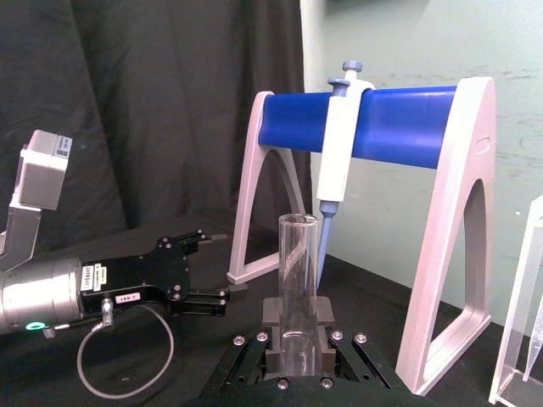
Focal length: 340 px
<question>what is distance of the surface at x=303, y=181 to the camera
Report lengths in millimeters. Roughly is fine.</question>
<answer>920 mm</answer>
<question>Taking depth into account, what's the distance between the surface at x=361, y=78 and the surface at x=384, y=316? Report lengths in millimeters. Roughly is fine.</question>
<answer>557 mm</answer>
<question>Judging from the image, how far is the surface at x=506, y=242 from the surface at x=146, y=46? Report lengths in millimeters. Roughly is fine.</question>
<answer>806 mm</answer>
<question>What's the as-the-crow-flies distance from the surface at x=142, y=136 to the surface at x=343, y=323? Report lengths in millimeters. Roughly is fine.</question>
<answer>562 mm</answer>
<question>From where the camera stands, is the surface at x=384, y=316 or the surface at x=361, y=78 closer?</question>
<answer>The surface at x=384, y=316</answer>
